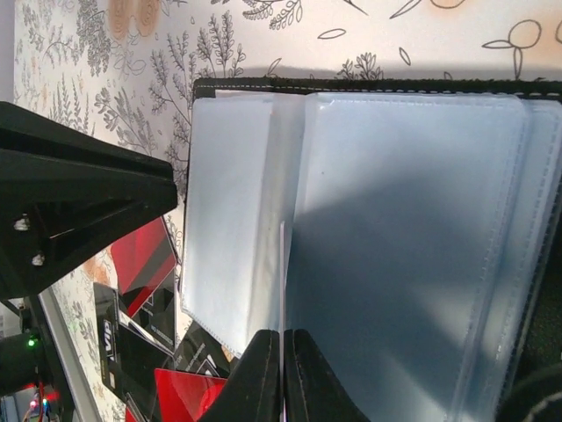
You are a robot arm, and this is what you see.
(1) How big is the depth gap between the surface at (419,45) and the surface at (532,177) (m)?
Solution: approximately 0.026 m
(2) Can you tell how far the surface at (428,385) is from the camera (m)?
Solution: approximately 0.088 m
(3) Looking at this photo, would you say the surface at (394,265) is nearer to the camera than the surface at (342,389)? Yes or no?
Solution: no
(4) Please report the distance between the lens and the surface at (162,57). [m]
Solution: approximately 0.201 m
